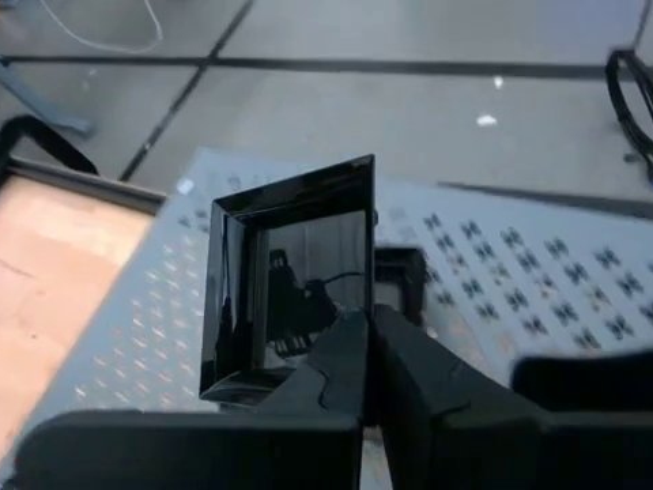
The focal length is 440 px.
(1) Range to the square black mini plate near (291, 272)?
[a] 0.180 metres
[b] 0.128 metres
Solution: [b] 0.128 metres
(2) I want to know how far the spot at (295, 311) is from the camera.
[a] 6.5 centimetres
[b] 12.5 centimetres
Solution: [b] 12.5 centimetres
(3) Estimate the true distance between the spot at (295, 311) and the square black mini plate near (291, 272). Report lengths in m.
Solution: 0.011 metres
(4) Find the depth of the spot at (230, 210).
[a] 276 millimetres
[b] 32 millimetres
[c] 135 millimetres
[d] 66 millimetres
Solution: [c] 135 millimetres
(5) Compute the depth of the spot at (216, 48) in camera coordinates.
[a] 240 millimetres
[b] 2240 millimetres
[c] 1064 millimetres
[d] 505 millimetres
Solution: [b] 2240 millimetres
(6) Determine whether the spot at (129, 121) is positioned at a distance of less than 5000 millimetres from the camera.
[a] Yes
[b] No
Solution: [a] Yes
